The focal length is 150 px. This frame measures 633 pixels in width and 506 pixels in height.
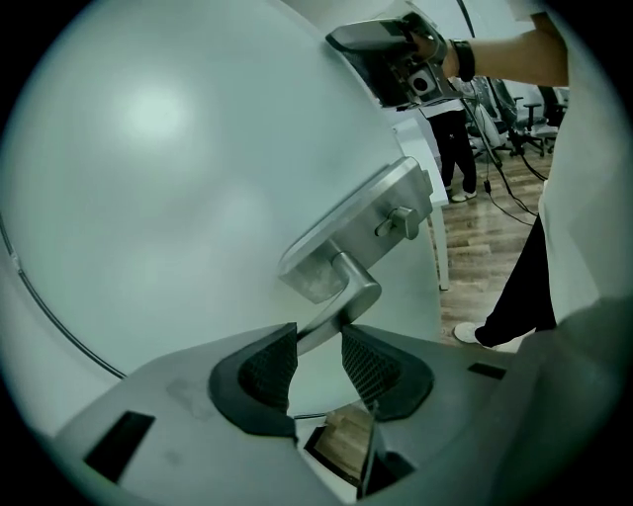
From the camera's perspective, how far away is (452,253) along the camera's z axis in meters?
0.902

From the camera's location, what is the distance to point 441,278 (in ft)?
2.424

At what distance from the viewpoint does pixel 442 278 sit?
74.0 centimetres

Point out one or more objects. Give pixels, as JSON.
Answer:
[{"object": "lever", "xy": [346, 295]}]
